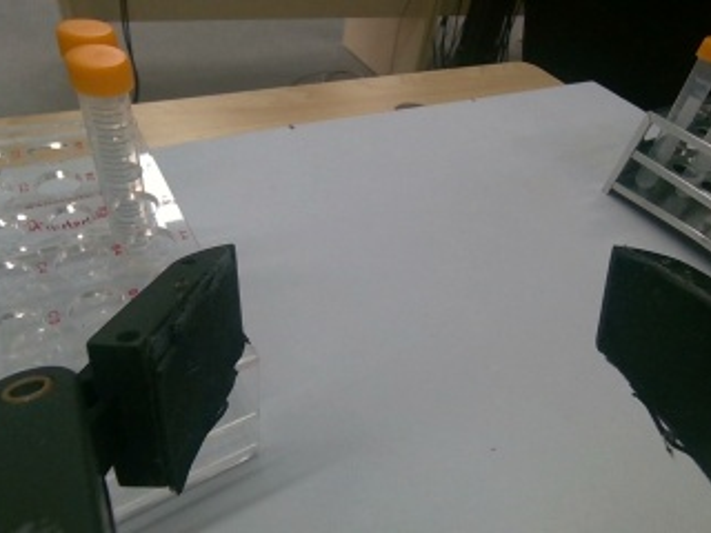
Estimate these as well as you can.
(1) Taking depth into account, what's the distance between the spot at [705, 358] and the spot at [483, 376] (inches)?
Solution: Approx. 7.1 in.
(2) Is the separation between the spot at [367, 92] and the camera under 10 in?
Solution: No.
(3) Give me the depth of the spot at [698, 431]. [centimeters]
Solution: Approx. 7.4 cm.
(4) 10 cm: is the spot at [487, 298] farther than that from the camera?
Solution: Yes.
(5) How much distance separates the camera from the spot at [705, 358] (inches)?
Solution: Approx. 2.9 in.
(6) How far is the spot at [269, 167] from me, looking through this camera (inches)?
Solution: Approx. 13.7 in.
